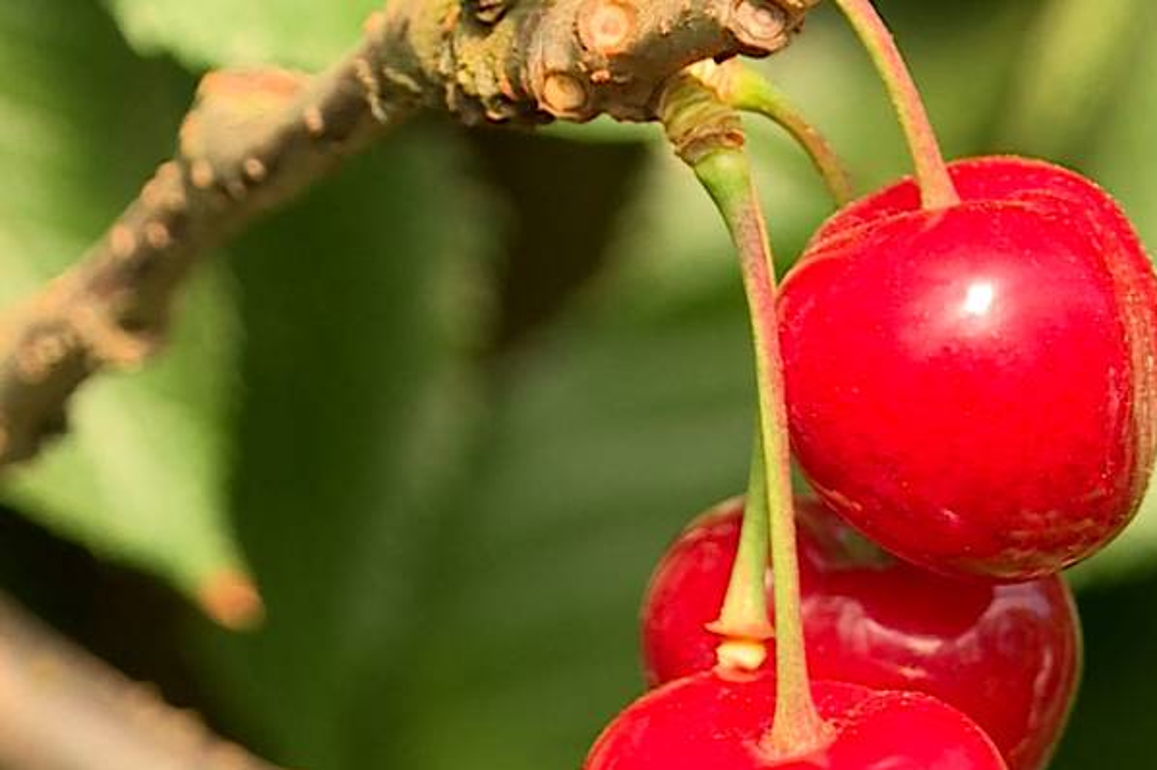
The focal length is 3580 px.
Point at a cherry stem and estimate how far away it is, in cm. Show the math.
Location: (776, 444)
Edge pixels: (734, 146), (805, 751)
Apparent span = √((805 − 734)² + (751 − 146)²) = 609 px
Real span ≈ 3.0 cm
Depth = focal length × real span / apparent span = 3580 × 3.0 / 609 = 17.6 cm
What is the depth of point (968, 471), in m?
0.18
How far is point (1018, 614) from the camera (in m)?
0.20
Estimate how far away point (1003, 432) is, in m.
0.18
